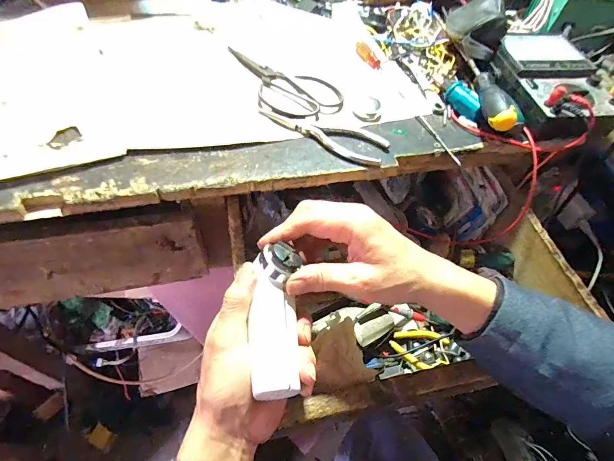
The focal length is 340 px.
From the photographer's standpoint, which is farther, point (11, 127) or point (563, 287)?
point (563, 287)

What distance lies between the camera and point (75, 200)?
313 mm

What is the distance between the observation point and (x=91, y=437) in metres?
0.856

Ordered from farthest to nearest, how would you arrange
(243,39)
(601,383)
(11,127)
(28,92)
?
1. (243,39)
2. (28,92)
3. (11,127)
4. (601,383)

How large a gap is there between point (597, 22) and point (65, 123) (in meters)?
0.731

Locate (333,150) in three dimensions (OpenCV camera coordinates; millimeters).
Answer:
(29, -88, 376)

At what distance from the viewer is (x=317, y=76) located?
457 mm

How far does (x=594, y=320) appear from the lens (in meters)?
0.292

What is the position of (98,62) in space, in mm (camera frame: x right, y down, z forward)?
(-271, -217, 444)

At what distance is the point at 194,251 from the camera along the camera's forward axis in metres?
0.448

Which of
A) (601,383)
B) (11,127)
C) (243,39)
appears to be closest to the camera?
(601,383)

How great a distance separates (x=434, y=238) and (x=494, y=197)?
98 millimetres

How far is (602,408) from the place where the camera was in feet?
0.883

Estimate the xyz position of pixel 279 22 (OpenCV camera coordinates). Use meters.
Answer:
(-0.041, -0.310, 0.511)

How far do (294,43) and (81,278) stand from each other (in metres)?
0.431

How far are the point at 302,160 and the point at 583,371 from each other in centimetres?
30.6

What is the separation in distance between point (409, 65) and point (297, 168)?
0.848ft

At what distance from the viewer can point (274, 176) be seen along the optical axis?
34.8 centimetres

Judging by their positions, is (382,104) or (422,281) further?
(382,104)

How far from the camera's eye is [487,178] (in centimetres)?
49.5

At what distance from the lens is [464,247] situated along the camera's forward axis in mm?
518

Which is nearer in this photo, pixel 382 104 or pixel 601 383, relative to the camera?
pixel 601 383

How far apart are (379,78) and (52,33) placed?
1.494 ft
